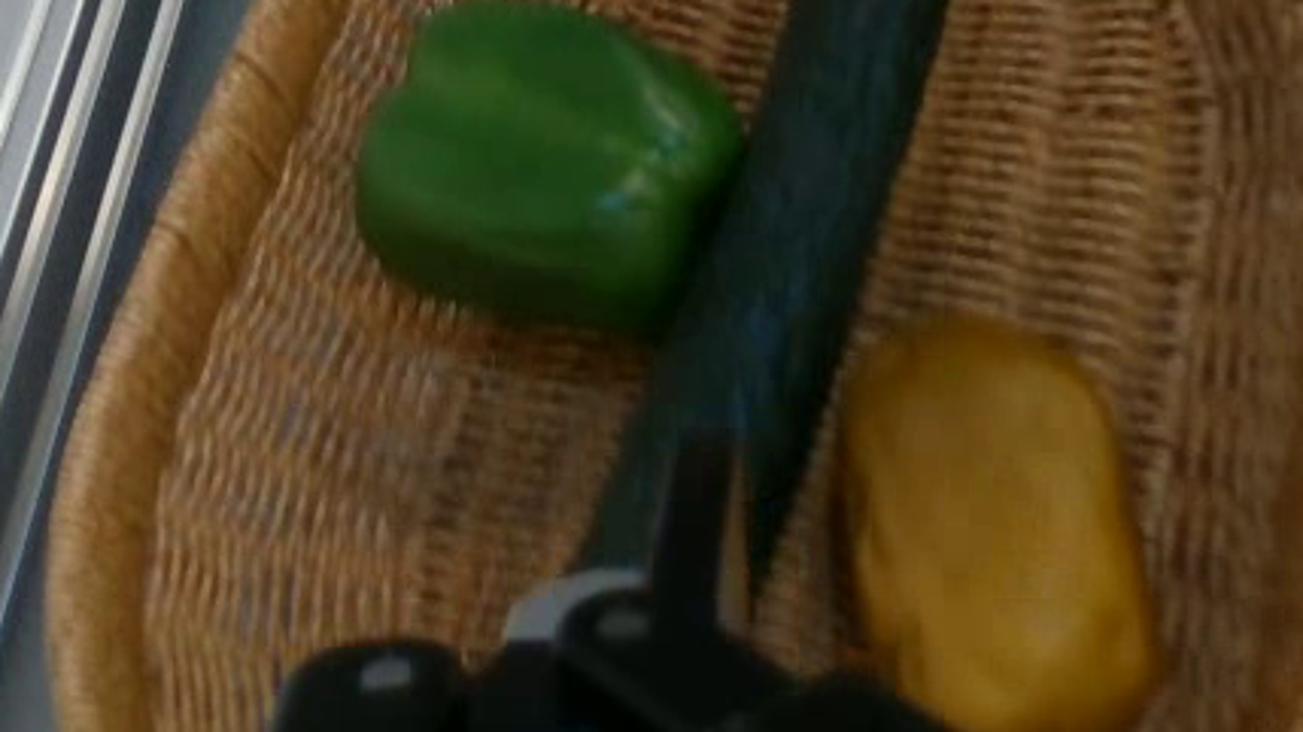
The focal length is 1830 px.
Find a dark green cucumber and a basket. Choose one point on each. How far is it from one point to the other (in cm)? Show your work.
Dark green cucumber: at (748, 356), depth: about 38.4 cm
Basket: at (1173, 162), depth: about 43.4 cm
Gap in the image plane: about 10.7 cm
Depth gap = 43.4 - 38.4 = 5.0 cm
Straight-line distance = sqrt(gap in the image plane^2 + depth gap^2) = sqrt(10.7^2 + 5.0^2) = 11.8 cm
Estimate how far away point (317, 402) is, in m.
0.431
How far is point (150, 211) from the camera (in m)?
0.614
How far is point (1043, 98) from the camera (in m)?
0.450
